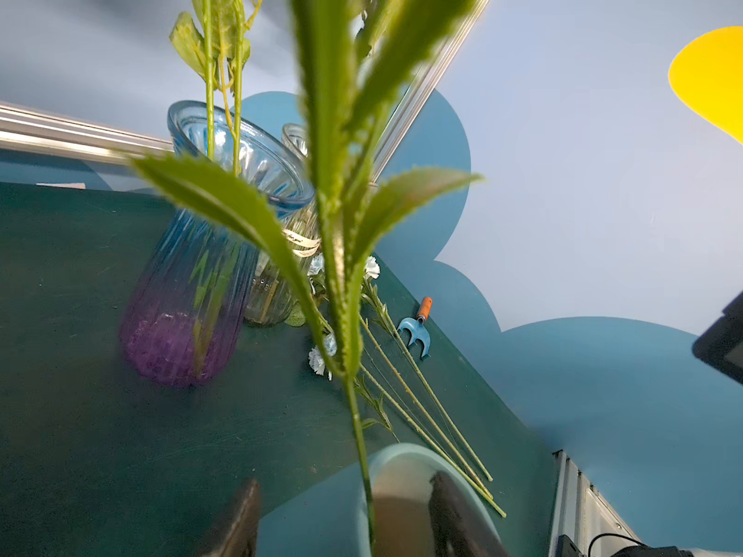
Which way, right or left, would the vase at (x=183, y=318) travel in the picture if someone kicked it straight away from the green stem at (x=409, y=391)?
Left.

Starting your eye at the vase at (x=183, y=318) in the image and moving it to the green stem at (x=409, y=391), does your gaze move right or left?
Right.

